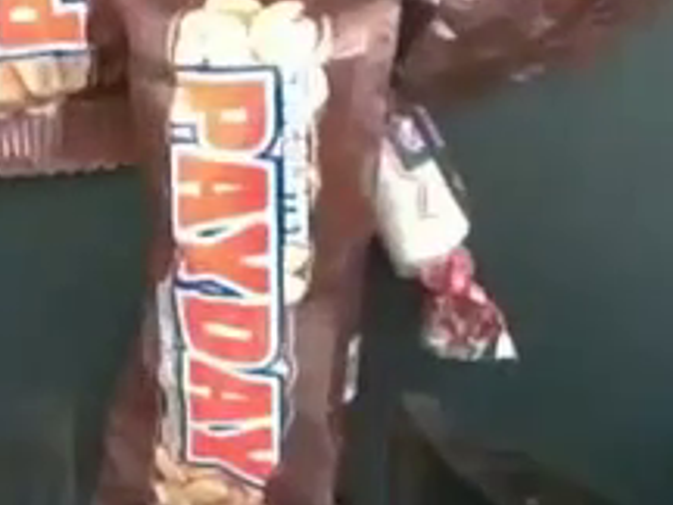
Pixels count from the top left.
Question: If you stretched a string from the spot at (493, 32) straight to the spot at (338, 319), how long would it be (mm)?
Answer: Roughly 41 mm in a straight line.

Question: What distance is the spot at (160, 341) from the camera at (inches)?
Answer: It's roughly 5.2 in from the lens.

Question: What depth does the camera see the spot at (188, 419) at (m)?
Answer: Around 0.135 m.

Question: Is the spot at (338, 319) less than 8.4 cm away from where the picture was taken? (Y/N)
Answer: N

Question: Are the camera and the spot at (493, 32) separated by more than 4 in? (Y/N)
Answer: Y

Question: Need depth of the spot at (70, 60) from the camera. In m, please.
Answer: Depth: 0.134 m.

